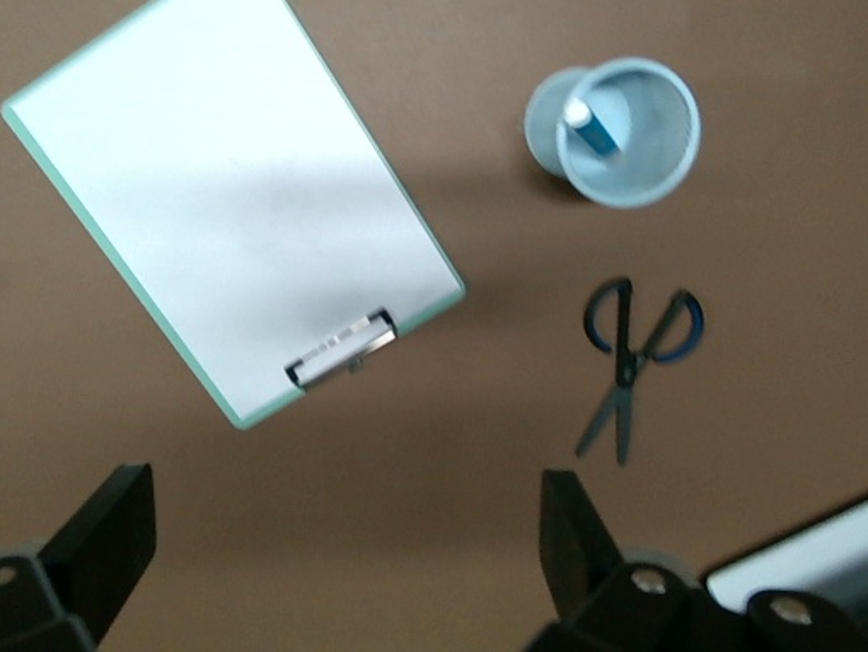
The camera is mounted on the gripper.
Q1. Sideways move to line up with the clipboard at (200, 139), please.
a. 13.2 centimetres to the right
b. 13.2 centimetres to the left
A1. b.

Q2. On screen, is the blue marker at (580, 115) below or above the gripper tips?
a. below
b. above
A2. b.

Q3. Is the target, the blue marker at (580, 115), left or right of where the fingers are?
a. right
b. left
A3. a.

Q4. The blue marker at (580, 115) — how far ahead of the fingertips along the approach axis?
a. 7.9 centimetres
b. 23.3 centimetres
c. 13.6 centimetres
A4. b.

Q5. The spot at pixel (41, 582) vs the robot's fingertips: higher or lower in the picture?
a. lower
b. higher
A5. a.

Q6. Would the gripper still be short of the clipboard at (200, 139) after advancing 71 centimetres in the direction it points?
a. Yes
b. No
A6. b.

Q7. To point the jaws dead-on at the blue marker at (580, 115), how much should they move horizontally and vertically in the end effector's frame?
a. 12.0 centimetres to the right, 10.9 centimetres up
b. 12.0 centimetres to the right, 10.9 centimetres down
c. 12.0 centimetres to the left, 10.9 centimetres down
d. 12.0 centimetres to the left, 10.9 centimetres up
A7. a.

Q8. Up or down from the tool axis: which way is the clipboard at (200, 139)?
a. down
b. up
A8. b.

